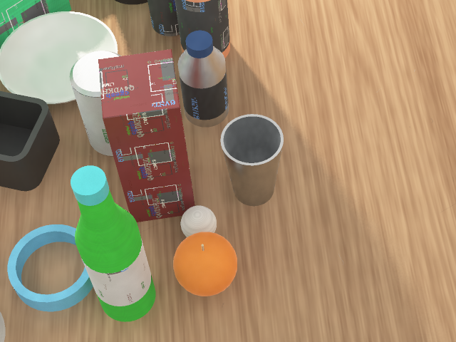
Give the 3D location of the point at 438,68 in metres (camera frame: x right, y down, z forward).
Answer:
(0.265, -0.130, 1.052)

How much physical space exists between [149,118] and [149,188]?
0.122 metres

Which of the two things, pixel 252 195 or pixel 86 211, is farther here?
pixel 252 195

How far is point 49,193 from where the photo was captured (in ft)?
3.200

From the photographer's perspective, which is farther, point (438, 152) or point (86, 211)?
point (438, 152)

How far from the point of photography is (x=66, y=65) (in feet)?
3.532

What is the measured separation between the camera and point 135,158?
2.768 feet

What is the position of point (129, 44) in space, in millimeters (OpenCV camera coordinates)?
(-130, -166, 1097)

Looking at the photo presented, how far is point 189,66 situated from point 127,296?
272 millimetres

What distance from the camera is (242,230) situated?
93.7cm

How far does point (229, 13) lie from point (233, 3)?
0.058 feet

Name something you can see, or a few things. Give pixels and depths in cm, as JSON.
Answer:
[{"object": "box", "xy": [147, 133], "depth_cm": 81.2}, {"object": "cup", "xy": [252, 147], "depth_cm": 94.0}]

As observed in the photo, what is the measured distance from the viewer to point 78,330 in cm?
88.0

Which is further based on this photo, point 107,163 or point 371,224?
point 107,163

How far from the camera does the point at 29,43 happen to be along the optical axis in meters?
1.088

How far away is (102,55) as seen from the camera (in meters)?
0.927

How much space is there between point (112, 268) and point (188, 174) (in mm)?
150

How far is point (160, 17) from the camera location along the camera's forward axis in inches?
42.08
